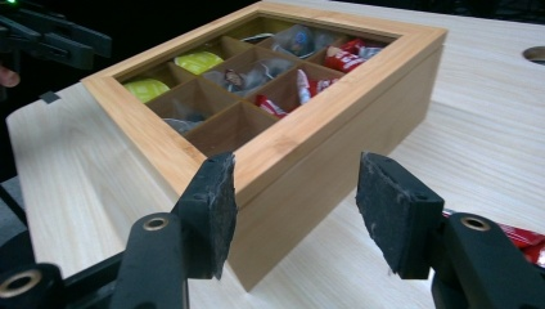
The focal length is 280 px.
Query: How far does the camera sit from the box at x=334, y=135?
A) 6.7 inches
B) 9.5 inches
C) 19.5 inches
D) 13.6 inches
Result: A
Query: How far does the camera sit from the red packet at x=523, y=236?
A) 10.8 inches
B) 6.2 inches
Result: B
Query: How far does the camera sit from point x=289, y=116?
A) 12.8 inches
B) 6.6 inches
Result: B
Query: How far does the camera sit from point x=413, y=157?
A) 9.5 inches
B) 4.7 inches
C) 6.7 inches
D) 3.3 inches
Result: A
